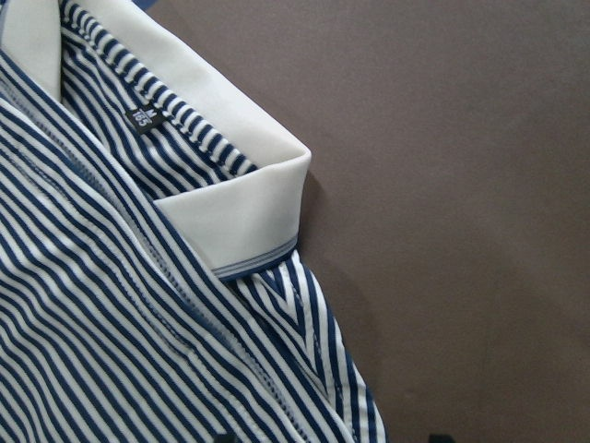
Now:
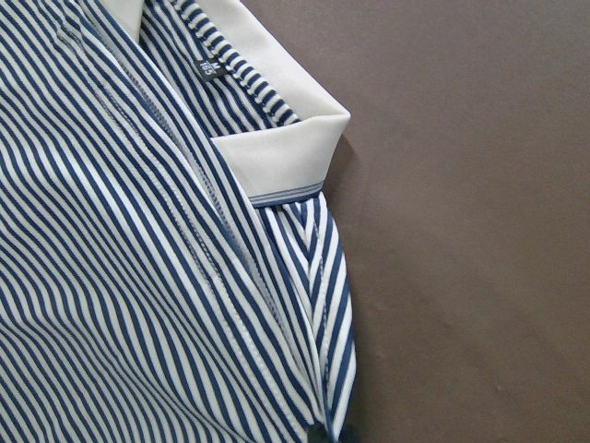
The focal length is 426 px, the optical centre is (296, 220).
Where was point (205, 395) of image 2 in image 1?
out of view
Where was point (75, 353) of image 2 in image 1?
out of view
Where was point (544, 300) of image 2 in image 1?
out of view
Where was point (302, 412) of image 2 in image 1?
out of view
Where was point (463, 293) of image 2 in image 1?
out of view
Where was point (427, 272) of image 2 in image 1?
out of view
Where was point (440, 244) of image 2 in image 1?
out of view
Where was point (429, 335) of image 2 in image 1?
out of view
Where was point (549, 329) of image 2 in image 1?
out of view
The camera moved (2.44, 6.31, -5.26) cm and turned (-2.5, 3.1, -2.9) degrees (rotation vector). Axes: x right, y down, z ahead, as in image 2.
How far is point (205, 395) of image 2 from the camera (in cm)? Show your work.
In image 1: out of view, so can't triangulate
Depth by eye ≈ 20.0 cm
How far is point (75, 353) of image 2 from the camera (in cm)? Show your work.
In image 1: out of view, so can't triangulate
Depth by eye ≈ 22.2 cm
